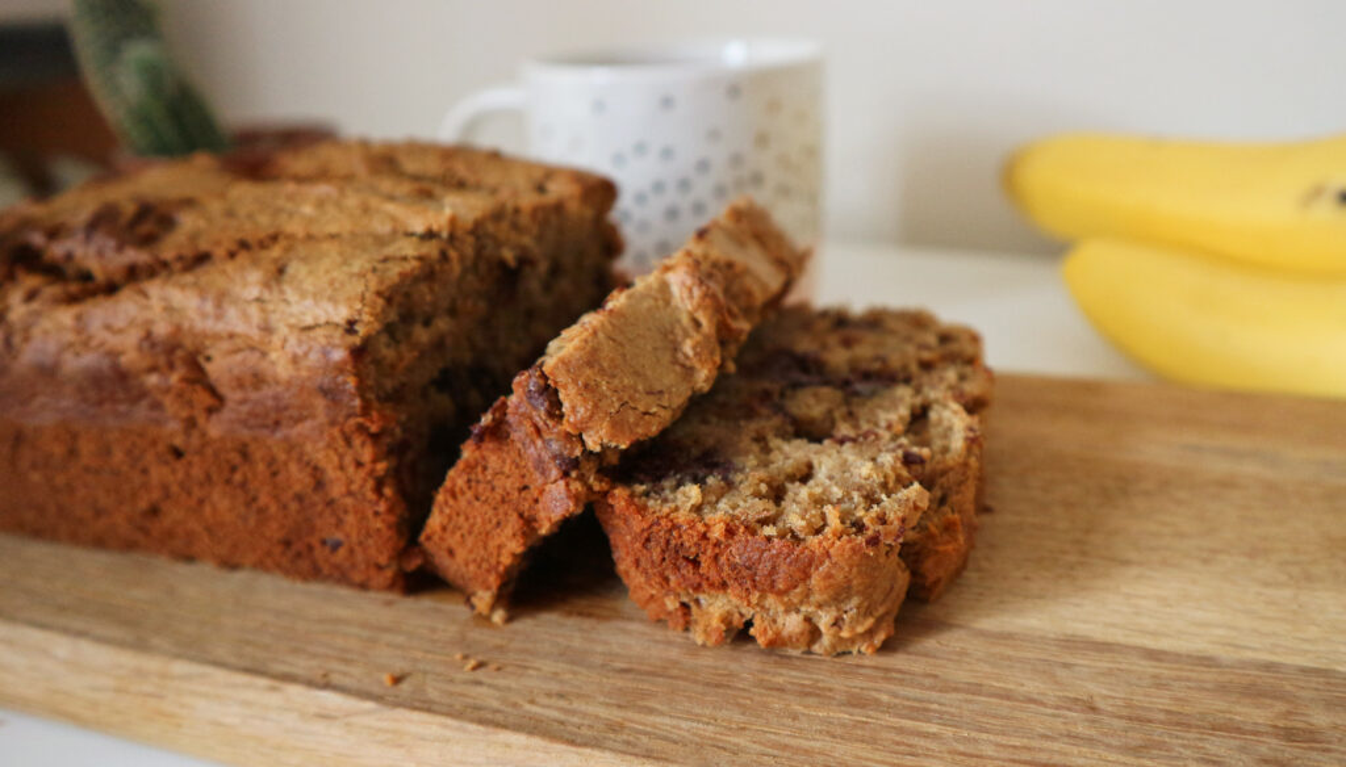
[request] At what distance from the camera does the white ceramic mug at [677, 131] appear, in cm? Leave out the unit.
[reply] 43.0
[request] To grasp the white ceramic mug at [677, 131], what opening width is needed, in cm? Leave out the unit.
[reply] 6.9
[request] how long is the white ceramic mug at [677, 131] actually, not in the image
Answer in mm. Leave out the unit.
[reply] 113
